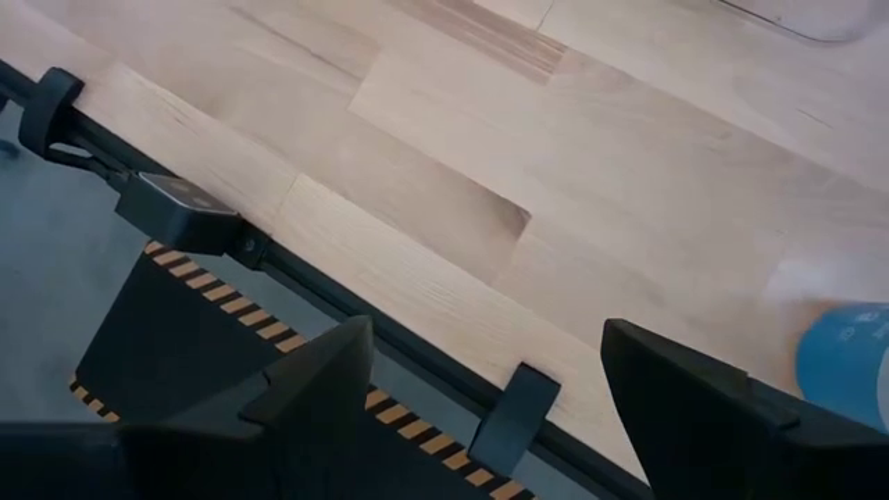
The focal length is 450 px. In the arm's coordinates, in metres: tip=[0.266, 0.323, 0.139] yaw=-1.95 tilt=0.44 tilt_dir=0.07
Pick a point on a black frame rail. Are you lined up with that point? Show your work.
Black frame rail: at (121, 160)
Going straight down, the gripper lands at: (518, 294)
Error right in the image ≈ -0.268 m
Error up in the image ≈ 0.088 m
Image right, in the arm's axes = (cos(yaw), sin(yaw)) = (cos(-1.95), sin(-1.95)) = (-0.370, -0.929)
Image up, in the arm's axes = (-sin(yaw), cos(yaw)) = (0.929, -0.370)
Move = error right * image right + error up * image up = -0.268 * (-0.370, -0.929) + 0.088 * (0.929, -0.370) = (0.181, 0.216) m
Goal = tip + move = (0.266, 0.323) + (0.181, 0.216) = (0.447, 0.539) m
Length of the move = sqrt(0.181^2 + 0.216^2) = 0.282 m
Lined up (within 0.02 m)? 0.282 >= 0.02, so no
